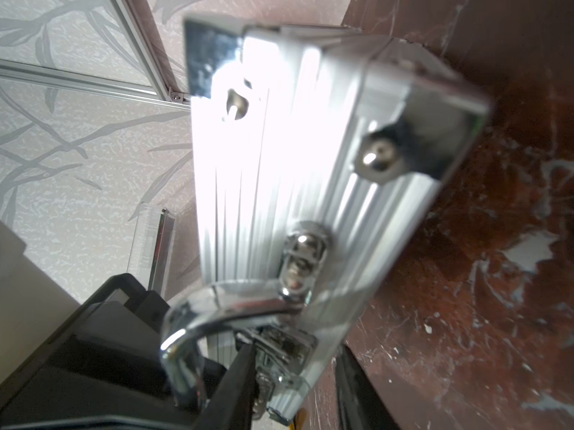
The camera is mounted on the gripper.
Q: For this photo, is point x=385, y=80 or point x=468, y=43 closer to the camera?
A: point x=385, y=80
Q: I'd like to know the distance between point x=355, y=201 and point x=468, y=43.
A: 0.161 metres
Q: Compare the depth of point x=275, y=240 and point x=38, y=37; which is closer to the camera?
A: point x=275, y=240
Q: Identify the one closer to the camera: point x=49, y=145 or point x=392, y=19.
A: point x=392, y=19
